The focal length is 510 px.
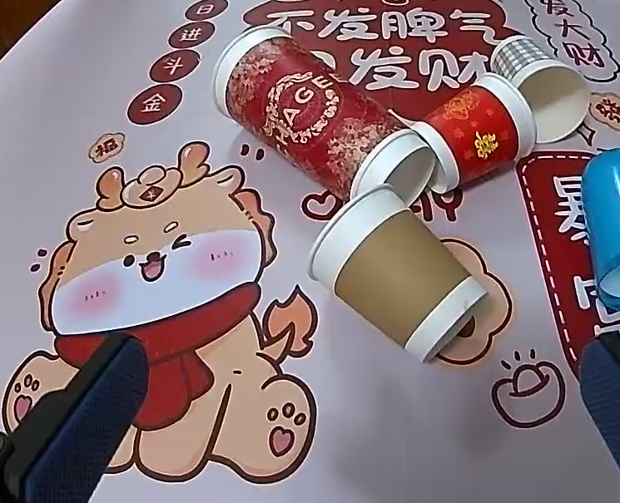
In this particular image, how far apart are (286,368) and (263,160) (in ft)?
0.586

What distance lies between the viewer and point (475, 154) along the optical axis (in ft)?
1.074

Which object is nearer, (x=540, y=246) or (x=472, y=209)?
(x=540, y=246)

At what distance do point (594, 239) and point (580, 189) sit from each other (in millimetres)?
50

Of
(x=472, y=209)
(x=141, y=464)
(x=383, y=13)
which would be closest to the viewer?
(x=141, y=464)

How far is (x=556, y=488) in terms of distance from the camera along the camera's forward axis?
23.1 centimetres

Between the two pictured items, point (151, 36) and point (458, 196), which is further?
point (151, 36)

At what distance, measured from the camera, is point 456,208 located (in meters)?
0.354

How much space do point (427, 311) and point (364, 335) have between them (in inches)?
2.40

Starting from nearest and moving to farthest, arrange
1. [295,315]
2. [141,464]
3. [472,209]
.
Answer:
[141,464]
[295,315]
[472,209]

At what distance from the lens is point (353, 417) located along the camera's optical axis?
27.3 cm

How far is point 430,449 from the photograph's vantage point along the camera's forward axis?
256 millimetres

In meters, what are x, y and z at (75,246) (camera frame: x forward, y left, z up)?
(0.368, 0.182, 0.000)

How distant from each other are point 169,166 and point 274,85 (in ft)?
0.401

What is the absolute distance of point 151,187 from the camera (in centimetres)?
39.8

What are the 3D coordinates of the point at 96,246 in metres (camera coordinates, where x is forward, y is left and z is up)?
(0.366, 0.163, 0.001)

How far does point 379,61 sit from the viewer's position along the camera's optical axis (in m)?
0.477

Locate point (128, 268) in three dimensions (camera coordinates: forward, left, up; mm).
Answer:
(351, 130, -15)

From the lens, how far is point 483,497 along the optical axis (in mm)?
236

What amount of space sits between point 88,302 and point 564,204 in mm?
351

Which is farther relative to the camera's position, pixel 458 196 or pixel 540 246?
pixel 458 196

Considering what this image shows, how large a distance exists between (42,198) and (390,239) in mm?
315

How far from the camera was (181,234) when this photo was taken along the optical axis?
1.200 feet
